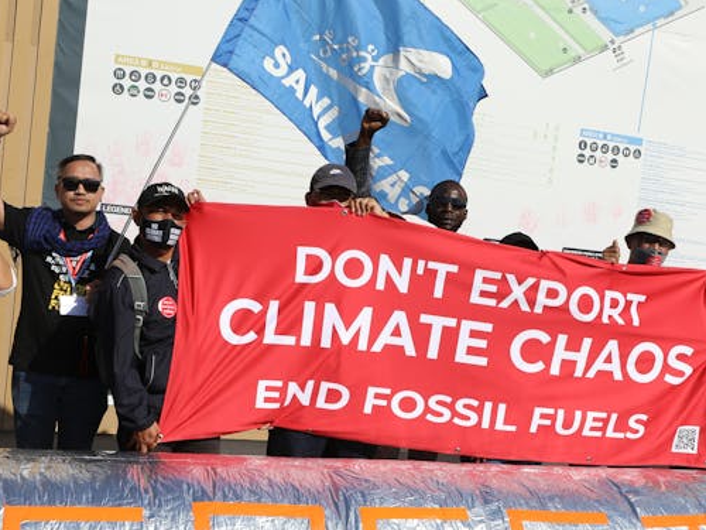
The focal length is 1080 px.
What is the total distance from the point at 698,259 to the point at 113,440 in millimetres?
4612

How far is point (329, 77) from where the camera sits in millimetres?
4656

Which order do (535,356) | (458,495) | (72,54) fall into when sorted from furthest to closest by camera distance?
(72,54) > (535,356) > (458,495)

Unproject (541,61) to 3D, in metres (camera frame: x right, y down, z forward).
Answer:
(1.38, -1.49, 7.94)

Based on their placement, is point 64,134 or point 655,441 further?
point 64,134

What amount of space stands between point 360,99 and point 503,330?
1.17 metres

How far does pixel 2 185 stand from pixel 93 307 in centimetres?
334

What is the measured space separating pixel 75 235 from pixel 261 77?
1.01m

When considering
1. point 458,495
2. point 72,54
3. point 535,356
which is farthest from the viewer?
point 72,54

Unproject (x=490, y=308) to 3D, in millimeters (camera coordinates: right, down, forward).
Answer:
(562, 179, 4416)

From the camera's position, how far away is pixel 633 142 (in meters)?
8.19

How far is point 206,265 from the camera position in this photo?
4075 mm

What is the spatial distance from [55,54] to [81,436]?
341 centimetres

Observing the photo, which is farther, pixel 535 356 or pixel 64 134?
pixel 64 134

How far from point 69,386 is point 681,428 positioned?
102 inches

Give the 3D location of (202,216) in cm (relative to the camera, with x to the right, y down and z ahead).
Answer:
(-57, -18, 409)

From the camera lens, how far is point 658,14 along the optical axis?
324 inches

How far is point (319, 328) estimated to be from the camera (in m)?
4.17

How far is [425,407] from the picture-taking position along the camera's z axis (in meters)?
4.31

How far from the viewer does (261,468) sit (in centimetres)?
373

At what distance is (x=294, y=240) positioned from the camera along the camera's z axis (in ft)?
13.7

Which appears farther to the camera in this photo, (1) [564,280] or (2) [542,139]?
(2) [542,139]

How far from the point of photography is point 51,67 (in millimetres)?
7020
